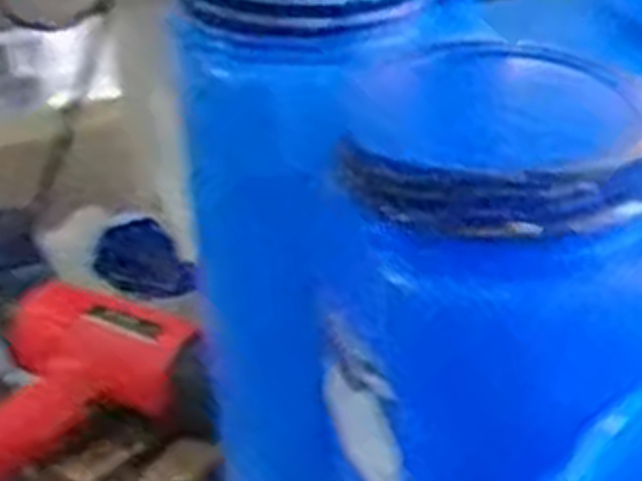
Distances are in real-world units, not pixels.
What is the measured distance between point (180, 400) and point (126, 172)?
0.942ft

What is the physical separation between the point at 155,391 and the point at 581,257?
563mm

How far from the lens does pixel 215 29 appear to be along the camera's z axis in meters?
0.683

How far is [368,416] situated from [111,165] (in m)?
0.694

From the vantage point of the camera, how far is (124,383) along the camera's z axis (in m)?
1.016

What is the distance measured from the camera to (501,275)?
495 millimetres

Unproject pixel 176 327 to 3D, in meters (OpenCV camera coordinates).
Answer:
(-0.099, 0.060, 1.009)

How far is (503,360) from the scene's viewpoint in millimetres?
515

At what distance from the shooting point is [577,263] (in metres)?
0.494

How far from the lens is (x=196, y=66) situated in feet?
2.333

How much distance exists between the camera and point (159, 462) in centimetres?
99.7

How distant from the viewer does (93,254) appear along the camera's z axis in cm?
125.6

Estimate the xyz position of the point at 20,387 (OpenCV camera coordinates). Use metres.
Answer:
(-0.209, 0.103, 1.031)

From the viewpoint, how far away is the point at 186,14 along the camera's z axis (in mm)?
705

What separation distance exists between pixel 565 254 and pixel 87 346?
58.9 centimetres

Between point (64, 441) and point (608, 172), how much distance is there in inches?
24.13

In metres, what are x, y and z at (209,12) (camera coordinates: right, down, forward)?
(-0.051, -0.107, 0.679)

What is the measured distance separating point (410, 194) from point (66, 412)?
1.919 ft
